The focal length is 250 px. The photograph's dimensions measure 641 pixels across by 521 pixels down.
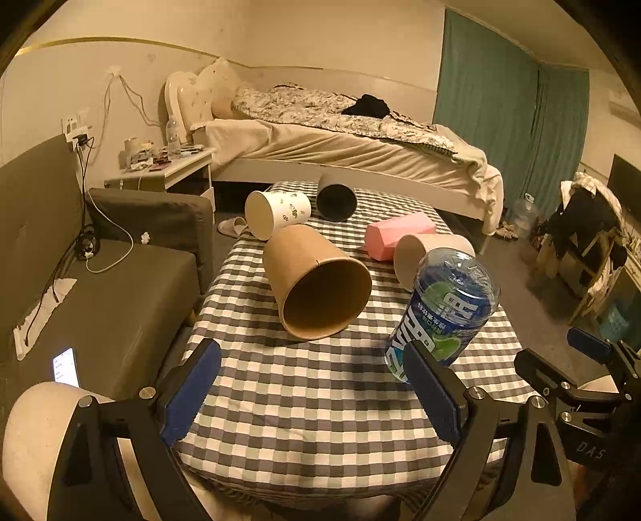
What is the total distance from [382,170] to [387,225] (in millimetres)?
1079

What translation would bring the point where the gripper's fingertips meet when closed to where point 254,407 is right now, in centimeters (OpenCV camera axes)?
(-4.5, 7.0, 4.0)

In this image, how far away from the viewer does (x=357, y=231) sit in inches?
15.89

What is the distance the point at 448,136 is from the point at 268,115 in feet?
4.742

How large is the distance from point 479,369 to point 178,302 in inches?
26.82

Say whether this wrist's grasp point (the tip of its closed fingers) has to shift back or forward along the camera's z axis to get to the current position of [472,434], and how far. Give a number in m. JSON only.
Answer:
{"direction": "back", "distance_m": 0.082}

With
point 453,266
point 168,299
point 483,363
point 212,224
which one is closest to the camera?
point 453,266

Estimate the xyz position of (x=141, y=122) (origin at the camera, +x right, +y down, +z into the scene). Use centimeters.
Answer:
(-89.0, -80.2, 87.7)

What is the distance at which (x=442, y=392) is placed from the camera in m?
0.071

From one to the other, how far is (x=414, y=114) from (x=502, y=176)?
1.502m

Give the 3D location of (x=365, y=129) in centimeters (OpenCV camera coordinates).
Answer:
(29.4, -79.3, 115.6)

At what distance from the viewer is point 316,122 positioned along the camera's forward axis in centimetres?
120.6

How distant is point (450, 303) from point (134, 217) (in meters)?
0.859

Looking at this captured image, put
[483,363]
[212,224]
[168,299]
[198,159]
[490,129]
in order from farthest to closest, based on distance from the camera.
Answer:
1. [490,129]
2. [198,159]
3. [212,224]
4. [168,299]
5. [483,363]

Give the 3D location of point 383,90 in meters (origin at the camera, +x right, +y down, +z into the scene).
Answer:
(0.786, -1.991, 2.032)

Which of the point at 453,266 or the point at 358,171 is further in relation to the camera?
the point at 358,171

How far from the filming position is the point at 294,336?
0.713 ft

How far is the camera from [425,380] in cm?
8.5

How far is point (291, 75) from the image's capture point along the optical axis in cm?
202.2

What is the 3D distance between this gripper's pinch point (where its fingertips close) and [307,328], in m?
0.104

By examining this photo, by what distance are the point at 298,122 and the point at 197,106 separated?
2.182ft

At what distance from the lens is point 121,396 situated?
33.6 cm

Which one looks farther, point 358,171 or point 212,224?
point 358,171

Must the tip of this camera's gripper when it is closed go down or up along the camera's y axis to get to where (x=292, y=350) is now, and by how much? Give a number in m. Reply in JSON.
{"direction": "down", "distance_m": 0.034}

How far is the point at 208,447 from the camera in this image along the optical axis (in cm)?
13.7

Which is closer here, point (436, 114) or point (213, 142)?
point (213, 142)

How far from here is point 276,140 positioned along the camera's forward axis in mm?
1175
